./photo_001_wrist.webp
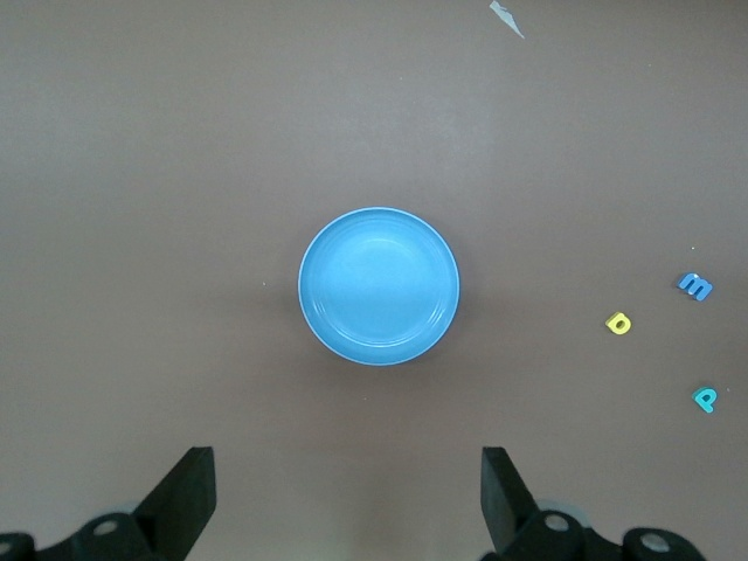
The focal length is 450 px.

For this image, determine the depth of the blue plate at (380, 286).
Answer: 0.572 m
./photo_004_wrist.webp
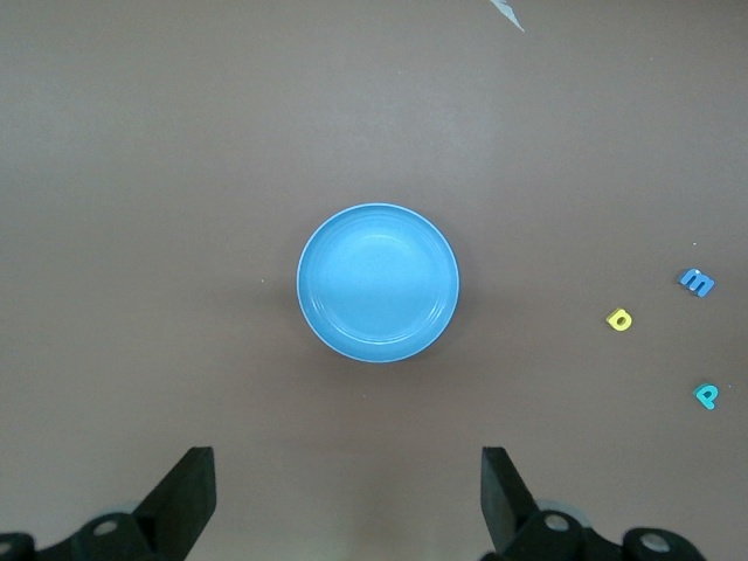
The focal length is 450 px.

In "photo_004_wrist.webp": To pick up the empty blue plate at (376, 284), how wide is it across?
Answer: 0.198 m
